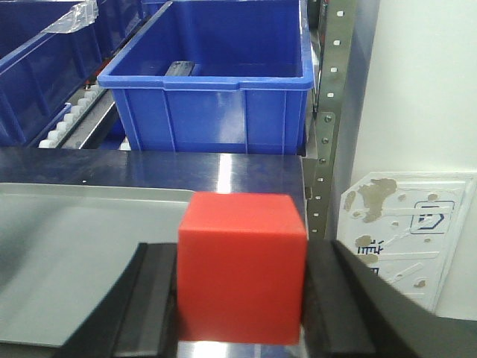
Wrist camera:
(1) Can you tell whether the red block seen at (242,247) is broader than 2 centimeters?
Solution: yes
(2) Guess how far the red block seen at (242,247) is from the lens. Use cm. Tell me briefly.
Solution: Around 9.1 centimeters.
